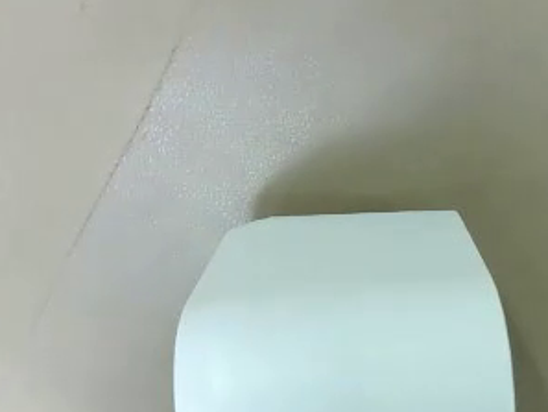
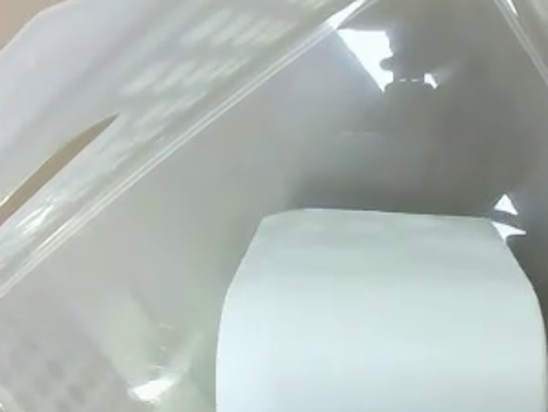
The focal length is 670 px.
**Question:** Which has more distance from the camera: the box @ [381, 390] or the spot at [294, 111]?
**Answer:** the spot at [294, 111]

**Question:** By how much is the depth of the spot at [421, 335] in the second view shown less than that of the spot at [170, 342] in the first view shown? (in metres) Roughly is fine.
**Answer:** 0.08 metres

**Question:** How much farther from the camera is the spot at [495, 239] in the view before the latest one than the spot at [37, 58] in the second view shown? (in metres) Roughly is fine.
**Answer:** 0.05 metres

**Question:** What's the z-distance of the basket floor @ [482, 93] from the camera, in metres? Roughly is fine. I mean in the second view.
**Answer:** 0.15 metres

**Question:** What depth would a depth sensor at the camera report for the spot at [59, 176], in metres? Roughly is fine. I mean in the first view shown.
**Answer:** 0.15 metres

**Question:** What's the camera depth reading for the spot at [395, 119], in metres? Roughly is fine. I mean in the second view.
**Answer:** 0.15 metres

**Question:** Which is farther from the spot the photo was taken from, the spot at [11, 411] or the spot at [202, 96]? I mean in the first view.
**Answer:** the spot at [11, 411]

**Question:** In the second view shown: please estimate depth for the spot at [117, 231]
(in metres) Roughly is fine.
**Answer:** 0.18 metres

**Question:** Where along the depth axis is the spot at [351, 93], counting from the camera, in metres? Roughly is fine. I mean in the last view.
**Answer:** 0.15 metres

